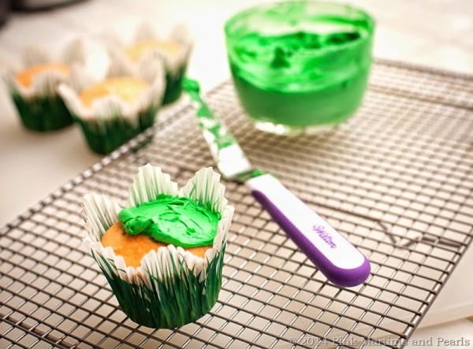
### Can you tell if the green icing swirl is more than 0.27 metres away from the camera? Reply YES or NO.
YES

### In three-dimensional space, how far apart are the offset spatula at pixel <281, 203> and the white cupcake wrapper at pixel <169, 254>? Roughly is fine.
Roughly 0.09 metres in a straight line.

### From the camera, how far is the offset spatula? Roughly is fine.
Estimated at 0.51 metres.

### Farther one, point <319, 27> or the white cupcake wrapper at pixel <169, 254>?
Looks like point <319, 27>.

